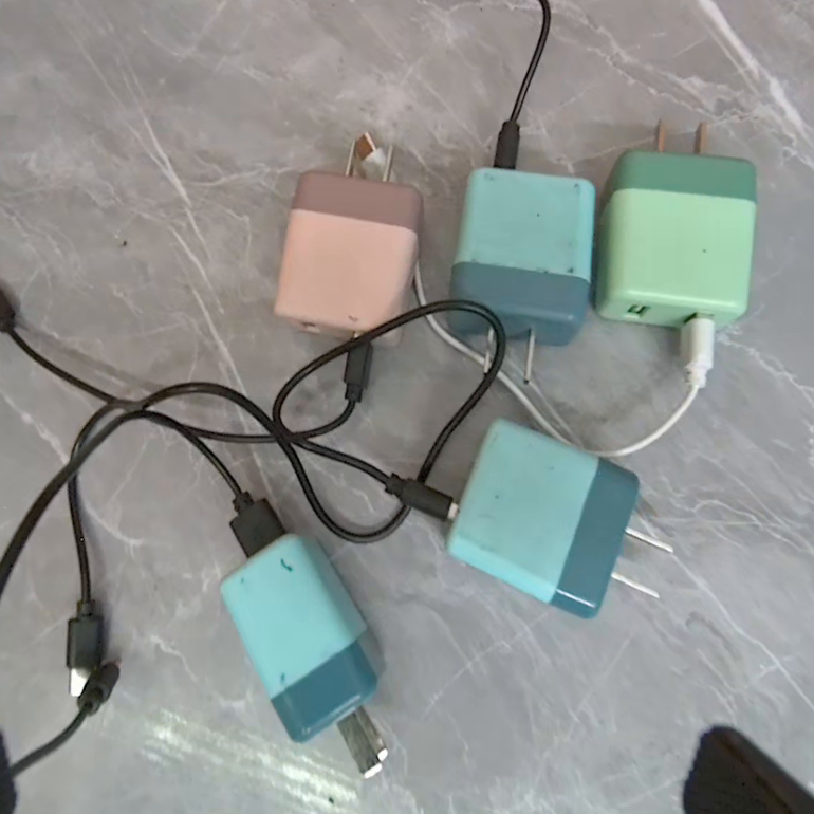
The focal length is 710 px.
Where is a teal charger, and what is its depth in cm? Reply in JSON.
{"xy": [541, 519], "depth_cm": 19.8}
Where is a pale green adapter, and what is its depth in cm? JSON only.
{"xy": [676, 233], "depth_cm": 21.3}
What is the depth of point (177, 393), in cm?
24.5
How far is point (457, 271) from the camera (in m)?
0.219
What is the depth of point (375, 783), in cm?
21.2
